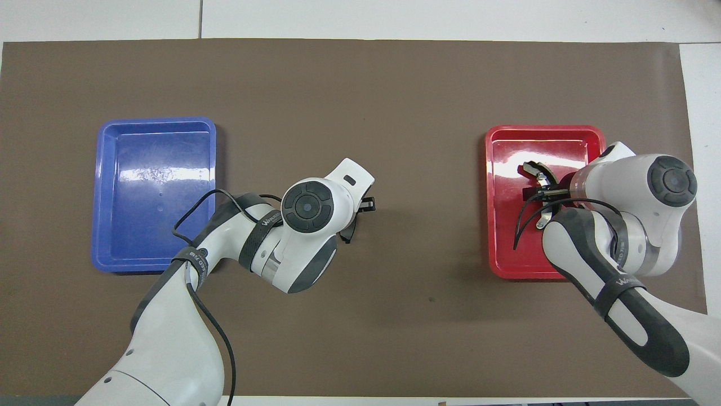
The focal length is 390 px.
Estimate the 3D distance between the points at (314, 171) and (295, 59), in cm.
26.6
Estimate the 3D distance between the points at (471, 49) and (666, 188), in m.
0.54
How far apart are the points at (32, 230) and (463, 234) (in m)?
0.95
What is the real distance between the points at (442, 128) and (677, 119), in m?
0.54
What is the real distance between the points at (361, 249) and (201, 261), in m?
0.41
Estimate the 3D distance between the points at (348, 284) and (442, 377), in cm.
27.7
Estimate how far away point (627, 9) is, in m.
0.91
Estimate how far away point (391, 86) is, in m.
0.89
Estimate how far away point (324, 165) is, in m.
0.88
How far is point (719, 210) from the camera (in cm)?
85.3
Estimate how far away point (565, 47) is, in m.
0.90
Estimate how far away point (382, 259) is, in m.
0.84
